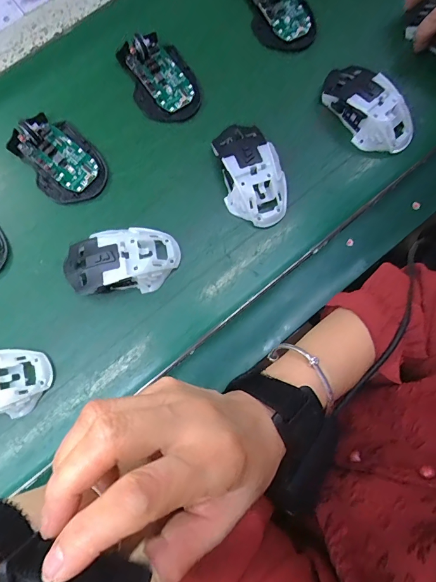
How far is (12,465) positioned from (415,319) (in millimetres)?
389

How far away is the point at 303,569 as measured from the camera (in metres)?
0.23

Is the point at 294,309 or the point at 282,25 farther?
the point at 282,25

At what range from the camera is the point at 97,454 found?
0.497 feet

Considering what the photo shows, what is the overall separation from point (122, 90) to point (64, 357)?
31.1cm

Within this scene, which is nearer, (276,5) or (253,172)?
(253,172)

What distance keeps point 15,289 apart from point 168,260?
16.4 centimetres

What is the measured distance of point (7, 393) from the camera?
0.35m

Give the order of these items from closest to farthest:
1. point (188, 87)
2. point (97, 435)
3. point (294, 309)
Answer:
point (97, 435) < point (294, 309) < point (188, 87)

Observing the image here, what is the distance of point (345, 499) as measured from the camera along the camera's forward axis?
0.825ft

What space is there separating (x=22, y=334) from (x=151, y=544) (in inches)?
11.29

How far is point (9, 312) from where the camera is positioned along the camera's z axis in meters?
0.39

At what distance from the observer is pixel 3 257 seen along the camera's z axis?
1.316 feet

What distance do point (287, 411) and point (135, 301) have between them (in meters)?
0.22

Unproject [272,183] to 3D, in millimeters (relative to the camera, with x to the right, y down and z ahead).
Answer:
(57, -113, 394)

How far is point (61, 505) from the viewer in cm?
14.9

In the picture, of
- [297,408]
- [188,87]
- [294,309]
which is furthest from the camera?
[188,87]

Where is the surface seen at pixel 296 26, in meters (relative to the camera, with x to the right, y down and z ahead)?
(0.094, -0.315, 0.448)

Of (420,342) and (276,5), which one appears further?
(276,5)

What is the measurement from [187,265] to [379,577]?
292mm

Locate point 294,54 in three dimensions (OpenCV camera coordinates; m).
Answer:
(0.090, -0.276, 0.440)

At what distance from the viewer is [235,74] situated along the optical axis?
1.561ft

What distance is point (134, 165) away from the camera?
415mm
